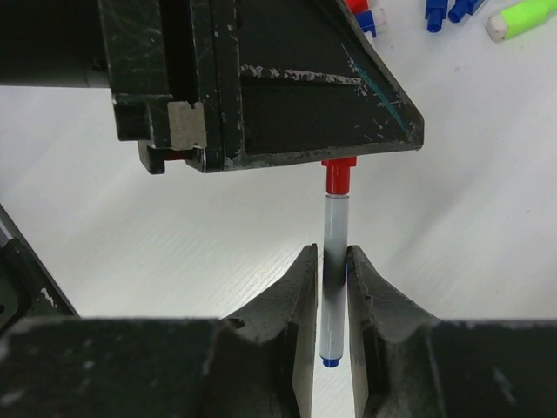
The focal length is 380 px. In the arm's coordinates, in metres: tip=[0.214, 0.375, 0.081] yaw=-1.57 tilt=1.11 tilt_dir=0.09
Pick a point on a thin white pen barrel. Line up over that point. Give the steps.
Thin white pen barrel: at (336, 202)
Where the gripper would land: (331, 252)
Error right in the picture ≈ 0.005 m
Error up in the picture ≈ 0.017 m
Picture right, in the arm's axes = (cos(yaw), sin(yaw)) = (cos(-1.57), sin(-1.57)) = (0.001, -1.000)
Picture up, in the arm's axes = (-sin(yaw), cos(yaw)) = (1.000, 0.001)
Move = error right * picture right + error up * picture up = 0.005 * (0.001, -1.000) + 0.017 * (1.000, 0.001) = (0.017, -0.005) m
New position = tip + move = (0.214, 0.375) + (0.017, -0.005) = (0.231, 0.370) m
Distance to move = sqrt(0.017^2 + (-0.005)^2) = 0.018 m
Lined up before the move (within 0.02 m)? 0.018 < 0.02, so yes
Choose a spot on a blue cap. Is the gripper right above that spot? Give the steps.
Blue cap: at (331, 361)
Where the gripper would land: (331, 252)
Error right in the picture ≈ -0.003 m
Error up in the picture ≈ -0.044 m
Picture right, in the arm's axes = (cos(yaw), sin(yaw)) = (cos(-1.57), sin(-1.57)) = (0.001, -1.000)
Picture up, in the arm's axes = (-sin(yaw), cos(yaw)) = (1.000, 0.001)
Move = error right * picture right + error up * picture up = -0.003 * (0.001, -1.000) + (-0.044) * (1.000, 0.001) = (-0.044, 0.003) m
New position = tip + move = (0.214, 0.375) + (-0.044, 0.003) = (0.170, 0.378) m
Distance to move = sqrt((-0.044)^2 + 0.003^2) = 0.044 m
Lined up (within 0.02 m)? 0.044 >= 0.02, so no
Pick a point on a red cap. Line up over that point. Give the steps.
Red cap: at (338, 165)
Where the gripper would land: (331, 252)
Error right in the picture ≈ 0.008 m
Error up in the picture ≈ 0.026 m
Picture right, in the arm's axes = (cos(yaw), sin(yaw)) = (cos(-1.57), sin(-1.57)) = (0.001, -1.000)
Picture up, in the arm's axes = (-sin(yaw), cos(yaw)) = (1.000, 0.001)
Move = error right * picture right + error up * picture up = 0.008 * (0.001, -1.000) + 0.026 * (1.000, 0.001) = (0.026, -0.008) m
New position = tip + move = (0.214, 0.375) + (0.026, -0.008) = (0.240, 0.367) m
Distance to move = sqrt(0.026^2 + (-0.008)^2) = 0.027 m
Lined up before the move (within 0.02 m)? 0.027 >= 0.02, so no
